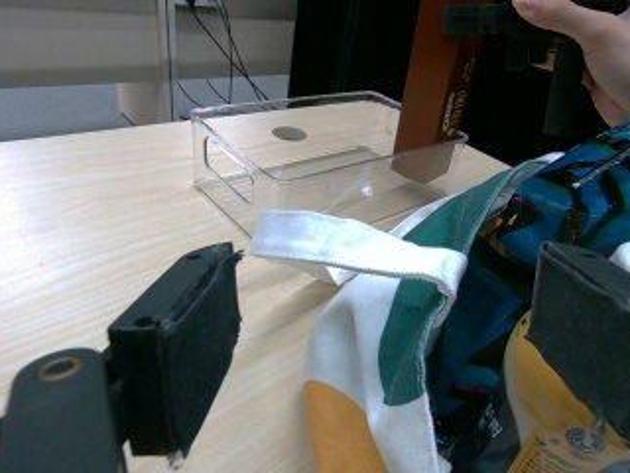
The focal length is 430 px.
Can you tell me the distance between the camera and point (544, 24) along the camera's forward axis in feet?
0.941

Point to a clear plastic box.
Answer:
(329,148)

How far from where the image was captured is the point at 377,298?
0.672ft

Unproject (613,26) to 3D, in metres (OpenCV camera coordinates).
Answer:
(0.198, -0.139, 0.265)

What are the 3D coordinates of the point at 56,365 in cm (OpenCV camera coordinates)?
(-3.8, 1.9, 6.6)

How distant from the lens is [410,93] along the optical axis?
43.3 centimetres

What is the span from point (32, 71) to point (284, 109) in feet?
4.210

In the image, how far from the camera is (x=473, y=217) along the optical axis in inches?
7.83

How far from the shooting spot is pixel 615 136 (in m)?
0.178

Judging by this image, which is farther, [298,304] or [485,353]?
[298,304]

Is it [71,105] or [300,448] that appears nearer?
[300,448]

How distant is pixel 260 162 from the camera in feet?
1.652

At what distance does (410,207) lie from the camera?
0.462 metres

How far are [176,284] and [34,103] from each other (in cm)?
245.6

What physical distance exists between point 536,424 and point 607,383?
9.1 centimetres

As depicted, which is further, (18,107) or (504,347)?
(18,107)

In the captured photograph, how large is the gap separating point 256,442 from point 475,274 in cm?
15.4

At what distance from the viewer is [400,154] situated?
390 millimetres
